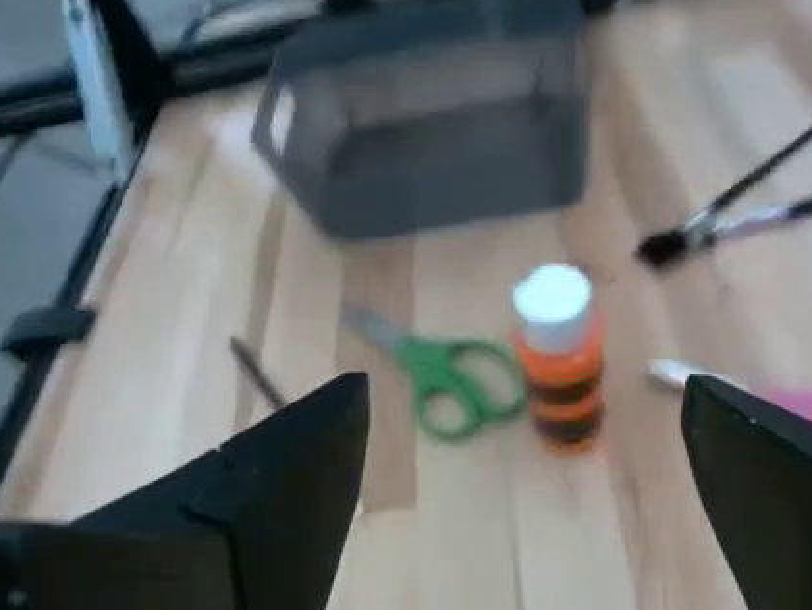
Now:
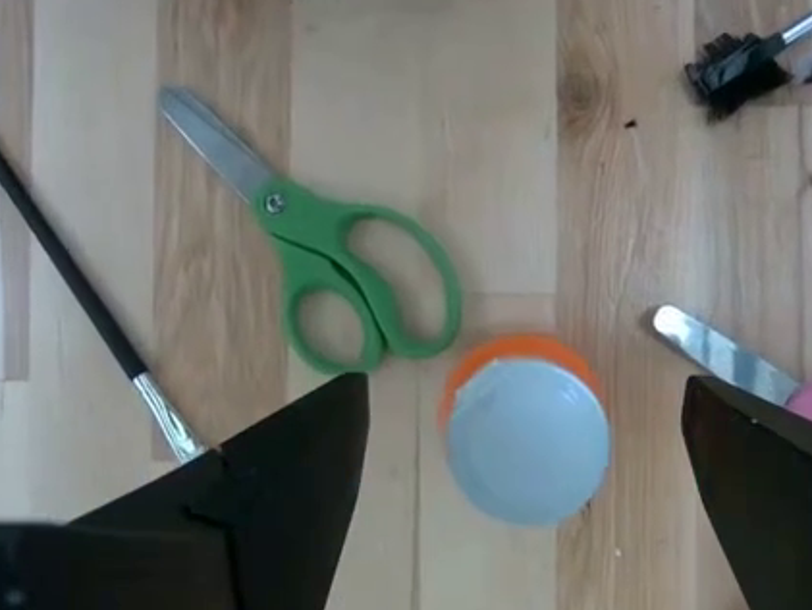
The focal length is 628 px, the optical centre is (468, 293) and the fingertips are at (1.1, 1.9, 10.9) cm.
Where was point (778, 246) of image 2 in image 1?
[717, 326]
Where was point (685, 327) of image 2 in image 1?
[670, 365]
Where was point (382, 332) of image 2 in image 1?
[479, 408]
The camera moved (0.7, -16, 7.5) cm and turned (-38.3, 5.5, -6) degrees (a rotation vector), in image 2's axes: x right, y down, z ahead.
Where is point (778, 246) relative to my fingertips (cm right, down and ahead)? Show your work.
Match in image 1: (717, 326)
Lens distortion: small
With the camera's turn undone = (717, 326) rotated by (38.3, -5.5, 6) degrees = (709, -112)
Shift in y = -112 - 246 = -358 px
Pixels from centre = -112 - 293 = -405 px
Depth = (focal length * move down - pixels from centre * move ahead) / shift = (628 * (-16) - (-405) * 7.5) / (-358) = (-10048 - (-3037.5)) / (-358) = -7010.5 / (-358) = 19.6 cm
Right of the camera = (x - centre x) * depth / focal length = (778 - 468) * 19.6 / 628 = 9.7 cm
Down from the camera = (y - centre y) * depth / focal length = (246 - 293) * 19.6 / 628 = -1.5 cm
Offset = (right, down, depth) - fingertips = (9.7, -1.5, 19.6) - (1.1, 1.9, 10.9) = (8.6, -3.4, 8.7) cm
Between the fingers? no
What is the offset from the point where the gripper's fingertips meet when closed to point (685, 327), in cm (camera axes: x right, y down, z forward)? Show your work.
Match in image 1: (670, 365)
Lens distortion: small
With the camera's turn undone = (670, 365) rotated by (38.3, -5.5, 6) degrees = (644, -68)
Shift in y = -68 - 327 = -395 px
Pixels from centre = -68 - 293 = -361 px
Depth = (focal length * move down - pixels from centre * move ahead) / shift = (628 * (-16) - (-361) * 7.5) / (-395) = (-10048 - (-2707.5)) / (-395) = -7340.5 / (-395) = 18.6 cm
Right of the camera = (x - centre x) * depth / focal length = (685 - 468) * 18.6 / 628 = 6.4 cm
Down from the camera = (y - centre y) * depth / focal length = (327 - 293) * 18.6 / 628 = 1.0 cm
Offset = (right, down, depth) - fingertips = (6.4, 1.0, 18.6) - (1.1, 1.9, 10.9) = (5.3, -0.9, 7.7) cm
Between the fingers? no
